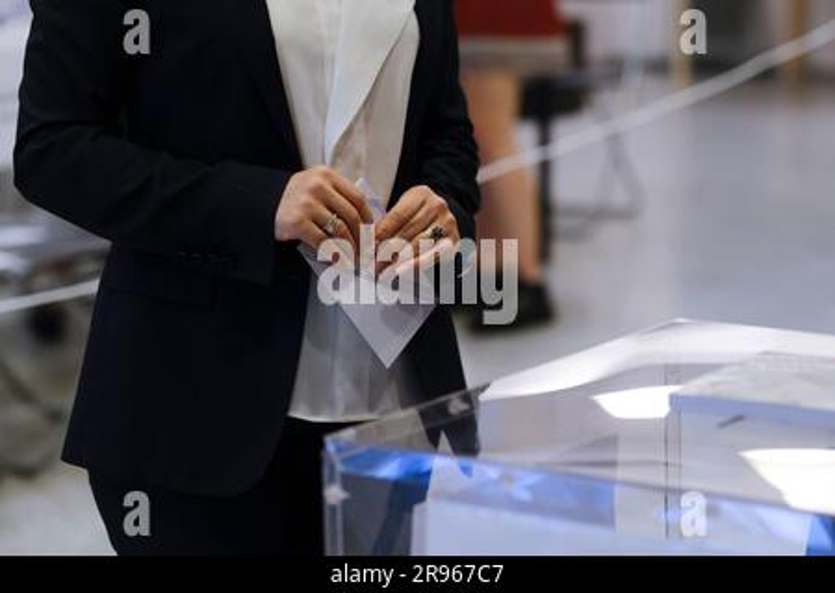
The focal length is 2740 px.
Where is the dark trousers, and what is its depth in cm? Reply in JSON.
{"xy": [229, 517], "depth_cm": 316.1}
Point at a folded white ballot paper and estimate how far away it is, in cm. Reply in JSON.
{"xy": [377, 314], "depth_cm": 314.9}
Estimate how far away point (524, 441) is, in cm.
260.0
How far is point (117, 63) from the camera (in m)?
3.06
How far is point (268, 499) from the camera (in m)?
3.16
